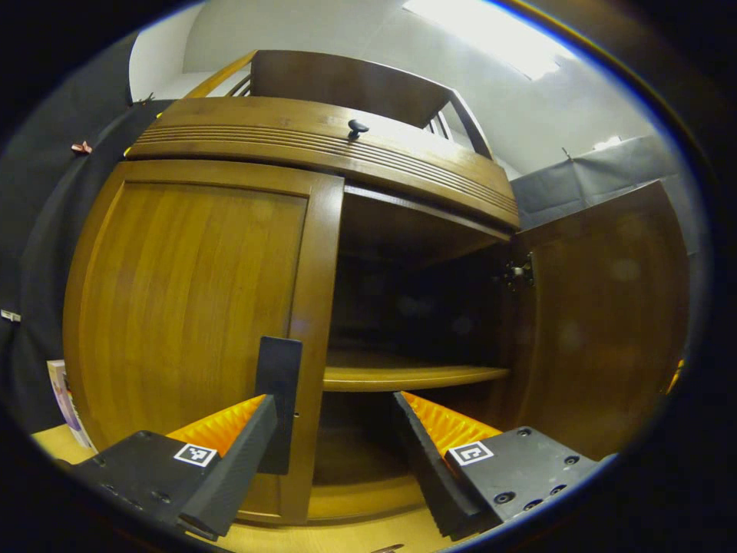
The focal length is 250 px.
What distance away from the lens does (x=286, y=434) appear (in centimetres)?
13.6

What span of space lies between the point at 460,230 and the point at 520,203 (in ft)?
3.680

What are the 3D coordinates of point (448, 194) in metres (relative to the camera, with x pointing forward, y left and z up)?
(0.279, -0.102, 0.113)

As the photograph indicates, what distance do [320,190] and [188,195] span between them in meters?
0.131

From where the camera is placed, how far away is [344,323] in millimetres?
597

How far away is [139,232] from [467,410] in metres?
0.527

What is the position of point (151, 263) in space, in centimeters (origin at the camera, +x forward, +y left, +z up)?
(15.4, 18.9, 1.5)

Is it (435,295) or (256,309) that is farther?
(435,295)

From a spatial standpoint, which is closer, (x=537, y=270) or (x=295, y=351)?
(x=295, y=351)

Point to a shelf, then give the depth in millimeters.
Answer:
[411,376], 280 millimeters

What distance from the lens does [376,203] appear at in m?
0.266

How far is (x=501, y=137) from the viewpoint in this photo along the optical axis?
1717 millimetres

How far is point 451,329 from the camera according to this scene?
1.484 ft

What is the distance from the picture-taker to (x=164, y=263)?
0.159m

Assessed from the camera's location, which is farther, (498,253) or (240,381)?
(498,253)

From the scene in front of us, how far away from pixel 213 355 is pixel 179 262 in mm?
96

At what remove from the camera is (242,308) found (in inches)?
7.07

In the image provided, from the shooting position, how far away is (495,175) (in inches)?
13.52
